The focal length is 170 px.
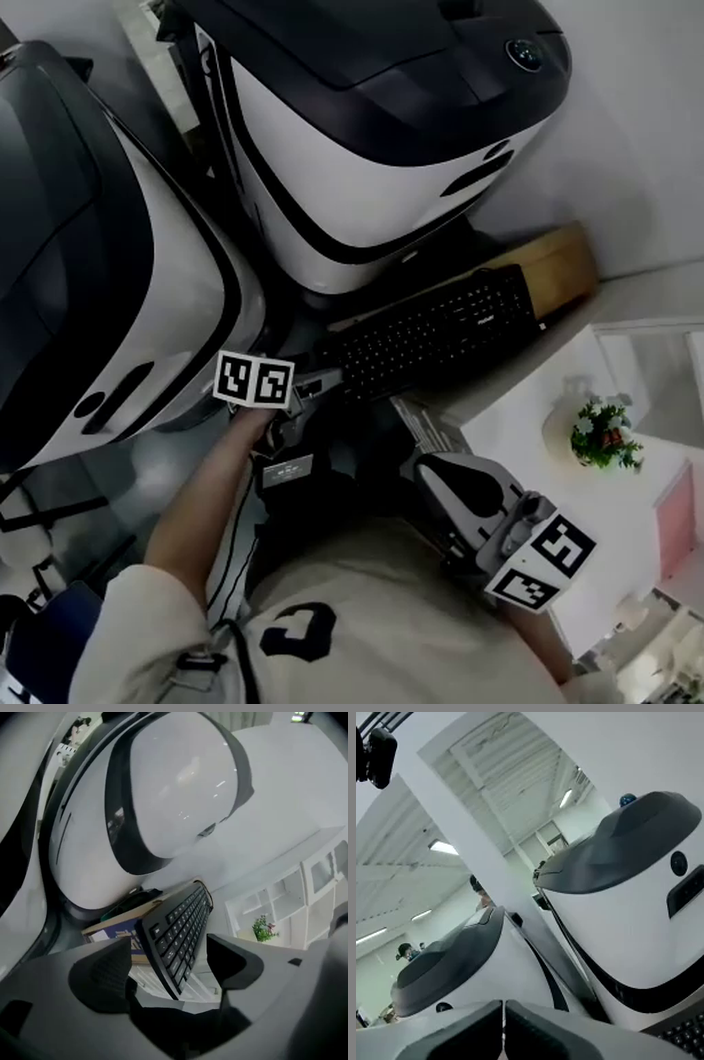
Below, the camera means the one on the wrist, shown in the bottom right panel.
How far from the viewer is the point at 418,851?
2.681 m

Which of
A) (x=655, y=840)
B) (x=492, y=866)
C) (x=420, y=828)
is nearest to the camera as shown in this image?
(x=655, y=840)

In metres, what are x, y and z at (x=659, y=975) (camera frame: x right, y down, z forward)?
(0.329, 0.202, 0.347)

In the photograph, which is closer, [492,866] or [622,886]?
[622,886]

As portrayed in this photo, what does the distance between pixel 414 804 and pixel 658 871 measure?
2435mm

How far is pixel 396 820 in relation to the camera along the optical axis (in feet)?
5.785

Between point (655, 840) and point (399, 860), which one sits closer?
point (655, 840)

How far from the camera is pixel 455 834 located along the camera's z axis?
1.119 m

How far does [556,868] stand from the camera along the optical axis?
19.43 inches

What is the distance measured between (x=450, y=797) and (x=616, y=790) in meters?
1.061

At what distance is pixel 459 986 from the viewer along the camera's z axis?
35.5 cm

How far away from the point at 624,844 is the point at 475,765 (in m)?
2.515

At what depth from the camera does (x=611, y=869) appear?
0.360 meters

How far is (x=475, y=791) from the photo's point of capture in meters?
2.628

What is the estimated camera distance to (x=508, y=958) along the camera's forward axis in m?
0.442

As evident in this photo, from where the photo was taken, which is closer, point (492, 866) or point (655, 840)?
point (655, 840)

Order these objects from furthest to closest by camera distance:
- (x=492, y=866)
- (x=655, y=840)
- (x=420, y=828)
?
(x=420, y=828), (x=492, y=866), (x=655, y=840)

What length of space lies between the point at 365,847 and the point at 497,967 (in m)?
2.166

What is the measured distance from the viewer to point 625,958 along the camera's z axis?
379mm

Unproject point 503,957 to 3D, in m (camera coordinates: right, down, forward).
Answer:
(-0.069, 0.190, 0.430)

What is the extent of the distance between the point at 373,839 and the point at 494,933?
6.807ft

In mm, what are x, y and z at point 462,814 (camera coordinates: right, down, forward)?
(-444, -508, 1126)

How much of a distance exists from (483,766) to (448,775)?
1.868 ft
